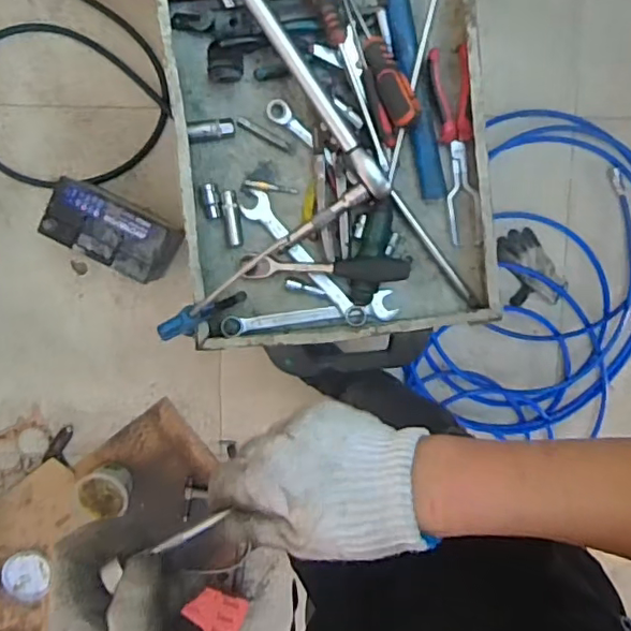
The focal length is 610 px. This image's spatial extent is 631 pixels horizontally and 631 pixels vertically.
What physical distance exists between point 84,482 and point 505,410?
38.78 inches

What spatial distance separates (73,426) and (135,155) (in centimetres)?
63.8

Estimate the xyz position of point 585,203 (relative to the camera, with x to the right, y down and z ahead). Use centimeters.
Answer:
(61.7, -25.6, 140.5)

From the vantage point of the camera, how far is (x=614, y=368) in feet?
4.805

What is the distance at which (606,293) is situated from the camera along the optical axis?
1.437 m

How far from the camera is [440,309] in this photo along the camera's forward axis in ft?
2.402

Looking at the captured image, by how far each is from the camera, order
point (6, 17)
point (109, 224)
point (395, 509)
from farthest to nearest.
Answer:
1. point (6, 17)
2. point (109, 224)
3. point (395, 509)

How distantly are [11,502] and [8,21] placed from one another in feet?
3.518

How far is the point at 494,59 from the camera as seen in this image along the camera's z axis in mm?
1337

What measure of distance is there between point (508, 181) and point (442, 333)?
1.215 ft

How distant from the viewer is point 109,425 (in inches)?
56.69

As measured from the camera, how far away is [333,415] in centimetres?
37.2

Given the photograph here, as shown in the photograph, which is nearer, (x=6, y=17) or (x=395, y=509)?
(x=395, y=509)

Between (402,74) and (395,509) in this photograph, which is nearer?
(395,509)

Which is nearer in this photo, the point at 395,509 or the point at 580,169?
the point at 395,509

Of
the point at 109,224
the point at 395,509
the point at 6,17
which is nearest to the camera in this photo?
the point at 395,509

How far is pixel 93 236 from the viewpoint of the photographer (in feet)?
3.908

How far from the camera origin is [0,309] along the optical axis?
138.3 centimetres

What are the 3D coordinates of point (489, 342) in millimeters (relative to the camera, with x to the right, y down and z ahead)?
(412, 65, 1452)

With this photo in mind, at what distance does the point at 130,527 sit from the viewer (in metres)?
0.381

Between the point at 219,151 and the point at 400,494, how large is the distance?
497 millimetres

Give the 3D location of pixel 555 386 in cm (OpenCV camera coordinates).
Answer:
(56.9, 16.9, 145.8)

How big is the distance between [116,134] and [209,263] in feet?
2.602
